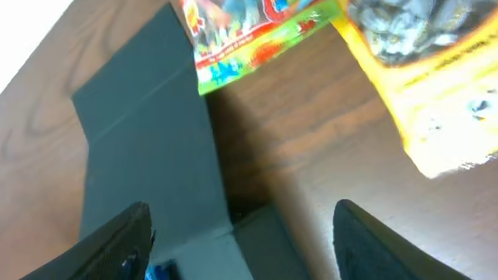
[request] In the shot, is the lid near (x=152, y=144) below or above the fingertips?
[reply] above
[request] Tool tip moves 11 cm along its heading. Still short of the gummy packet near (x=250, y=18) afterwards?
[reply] yes
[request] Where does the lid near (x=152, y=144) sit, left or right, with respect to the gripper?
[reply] left
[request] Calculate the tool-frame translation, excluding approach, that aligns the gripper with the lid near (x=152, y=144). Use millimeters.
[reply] left 90 mm; down 80 mm
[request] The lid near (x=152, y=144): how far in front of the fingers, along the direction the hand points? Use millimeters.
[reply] 190 mm
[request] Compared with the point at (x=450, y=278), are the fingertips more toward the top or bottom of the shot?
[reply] top
